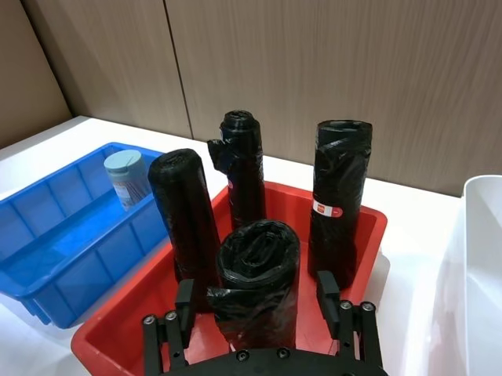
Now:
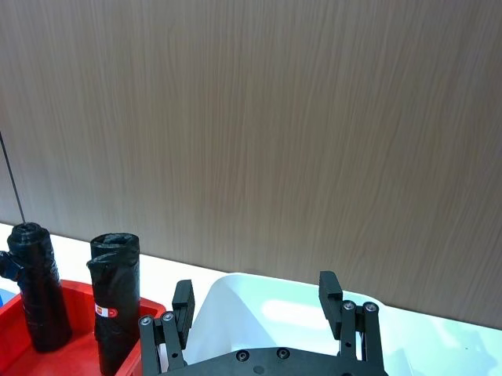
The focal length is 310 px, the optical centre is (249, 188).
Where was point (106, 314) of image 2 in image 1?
[329, 213]
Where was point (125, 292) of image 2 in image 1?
[353, 189]
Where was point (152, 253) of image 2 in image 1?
hidden
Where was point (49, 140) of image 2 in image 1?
[221, 38]
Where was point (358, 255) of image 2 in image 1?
out of view
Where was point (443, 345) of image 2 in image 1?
out of view
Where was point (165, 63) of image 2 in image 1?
out of view
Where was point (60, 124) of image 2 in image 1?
[234, 16]
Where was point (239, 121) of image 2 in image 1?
out of view
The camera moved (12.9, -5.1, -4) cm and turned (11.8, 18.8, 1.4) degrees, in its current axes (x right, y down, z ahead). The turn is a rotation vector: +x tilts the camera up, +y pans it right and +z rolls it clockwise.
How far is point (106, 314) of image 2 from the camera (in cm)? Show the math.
In image 1: (329, 213)
Lens distortion: small
With the camera's turn undone = (329, 213) rotated by (-11.8, -18.8, -1.4) degrees = (228, 277)
Parallax in x = 228 − 106 = 122 px
Pixels from centre = 228 − 249 = -21 px
Depth = (focal length × move right − pixels from centre × move ahead) ÷ parallax = (310 × 12.9 − (-21) × (-4)) ÷ 122 = (3999 − 84) ÷ 122 = 3915 ÷ 122 = 32.1 cm
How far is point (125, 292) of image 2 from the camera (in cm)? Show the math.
In image 1: (353, 189)
Lens distortion: small
With the camera's turn undone = (353, 189) rotated by (-11.8, -18.8, -1.4) degrees = (249, 251)
Parallax in x = 249 − 125 = 124 px
Pixels from centre = 249 − 249 = 0 px
Depth = (focal length × move right − pixels from centre × move ahead) ÷ parallax = (310 × 12.9 − 0 × (-4)) ÷ 124 = (3999 − 0) ÷ 124 = 3999 ÷ 124 = 32.2 cm
